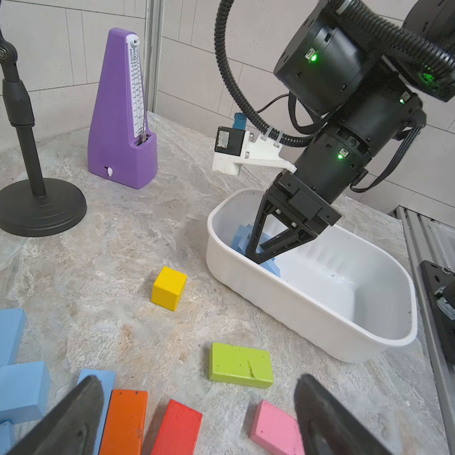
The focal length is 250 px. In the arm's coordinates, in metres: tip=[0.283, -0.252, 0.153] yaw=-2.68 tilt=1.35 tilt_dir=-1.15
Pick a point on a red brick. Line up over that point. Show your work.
Red brick: pixel (177, 429)
Where the gripper would land: below the picture
Error right in the picture ≈ 0.004 m
Error up in the picture ≈ 0.020 m
Picture right, in the arm's axes = (cos(yaw), sin(yaw)) = (cos(-2.68), sin(-2.68)) = (-0.895, -0.445)
Picture up, in the arm's axes = (-sin(yaw), cos(yaw)) = (0.445, -0.895)
Move = error right × picture right + error up × picture up = 0.004 × (-0.895, -0.445) + 0.020 × (0.445, -0.895) = (0.005, -0.020) m
Goal = tip + move = (0.283, -0.252) + (0.005, -0.020) = (0.288, -0.272) m
Length of the move = √(0.005² + (-0.020)²) = 0.021 m
Lined up before moving (within 0.02 m)? 0.021 ≥ 0.02, so no
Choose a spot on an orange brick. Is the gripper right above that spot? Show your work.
Orange brick: pixel (124, 421)
Where the gripper would land: below the picture
Error right in the picture ≈ -0.035 m
Error up in the picture ≈ 0.023 m
Picture right, in the arm's axes = (cos(yaw), sin(yaw)) = (cos(-2.68), sin(-2.68)) = (-0.895, -0.445)
Picture up, in the arm's axes = (-sin(yaw), cos(yaw)) = (0.445, -0.895)
Move = error right × picture right + error up × picture up = -0.035 × (-0.895, -0.445) + 0.023 × (0.445, -0.895) = (0.042, -0.005) m
Goal = tip + move = (0.283, -0.252) + (0.042, -0.005) = (0.325, -0.257) m
Length of the move = √(0.042² + (-0.005)²) = 0.042 m
Lined up (within 0.02 m)? 0.042 ≥ 0.02, so no
